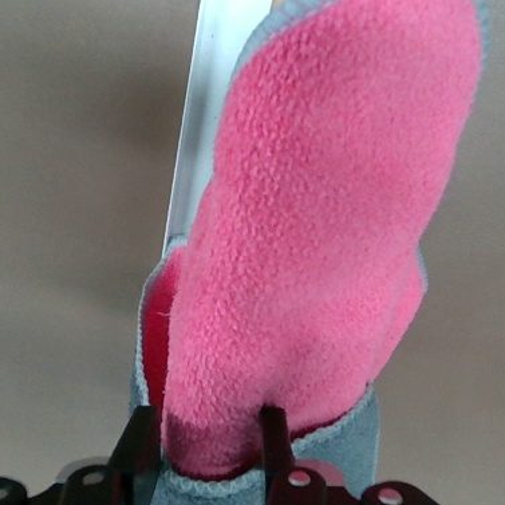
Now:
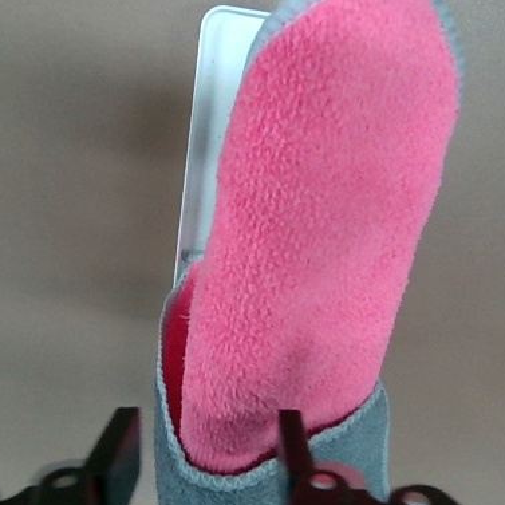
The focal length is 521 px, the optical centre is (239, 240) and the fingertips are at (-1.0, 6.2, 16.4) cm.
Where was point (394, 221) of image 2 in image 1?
[415, 221]
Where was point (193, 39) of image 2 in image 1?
[193, 11]
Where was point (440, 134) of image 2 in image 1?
[459, 130]
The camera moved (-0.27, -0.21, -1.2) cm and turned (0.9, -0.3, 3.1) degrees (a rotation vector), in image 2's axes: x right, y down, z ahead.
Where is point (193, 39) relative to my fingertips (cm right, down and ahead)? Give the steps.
In image 1: (193, 11)
Lens distortion: small, but the shift is too small to rely on once the turn is undone
Depth by eye ~ 23.9 cm
Right of the camera = (x - centre x) * depth / focal length = (193 - 239) * 23.9 / 521 = -2.1 cm
Down from the camera = (y - centre y) * depth / focal length = (39 - 240) * 23.9 / 521 = -9.2 cm
Offset = (right, down, depth) - fingertips = (-2.1, -9.2, 23.9) - (-1.0, 6.2, 16.4) = (-1.1, -15.4, 7.5) cm
Between the fingers? no
